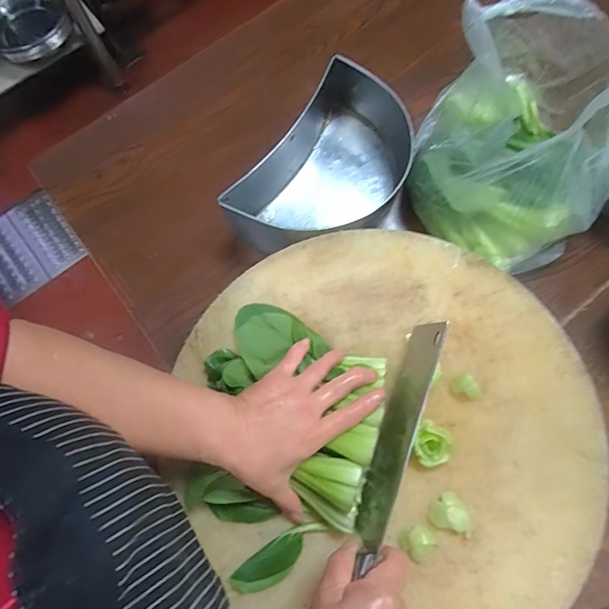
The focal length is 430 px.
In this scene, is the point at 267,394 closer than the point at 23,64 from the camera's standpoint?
Yes

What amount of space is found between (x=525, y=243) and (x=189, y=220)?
1.292 feet

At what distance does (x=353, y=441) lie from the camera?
1.194 feet

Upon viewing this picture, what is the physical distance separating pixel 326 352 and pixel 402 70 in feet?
1.435

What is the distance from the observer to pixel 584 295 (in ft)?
1.707

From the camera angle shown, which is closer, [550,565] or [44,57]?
[550,565]

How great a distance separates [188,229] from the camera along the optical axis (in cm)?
54.5

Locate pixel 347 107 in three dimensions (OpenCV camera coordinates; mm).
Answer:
(57, -259, 572)

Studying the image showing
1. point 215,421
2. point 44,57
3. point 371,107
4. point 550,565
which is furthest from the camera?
point 44,57

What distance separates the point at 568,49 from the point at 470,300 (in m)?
0.283

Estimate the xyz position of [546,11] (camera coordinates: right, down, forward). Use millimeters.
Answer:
(226, -275, 407)

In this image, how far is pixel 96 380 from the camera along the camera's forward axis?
0.956ft

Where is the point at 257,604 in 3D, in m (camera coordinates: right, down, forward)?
(-0.040, 0.258, 0.373)

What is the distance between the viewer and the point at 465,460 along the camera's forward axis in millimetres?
401

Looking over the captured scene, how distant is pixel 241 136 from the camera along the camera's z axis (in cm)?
58.6

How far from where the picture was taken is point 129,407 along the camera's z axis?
0.301 metres

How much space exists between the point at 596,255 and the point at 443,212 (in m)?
0.207

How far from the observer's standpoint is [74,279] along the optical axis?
4.289 ft

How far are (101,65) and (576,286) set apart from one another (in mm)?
1404

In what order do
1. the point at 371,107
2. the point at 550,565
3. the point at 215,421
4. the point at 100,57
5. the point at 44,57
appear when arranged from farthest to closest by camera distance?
the point at 100,57
the point at 44,57
the point at 371,107
the point at 550,565
the point at 215,421

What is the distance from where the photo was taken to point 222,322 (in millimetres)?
433

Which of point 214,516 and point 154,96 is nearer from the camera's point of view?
point 214,516

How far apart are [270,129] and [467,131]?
25.4cm
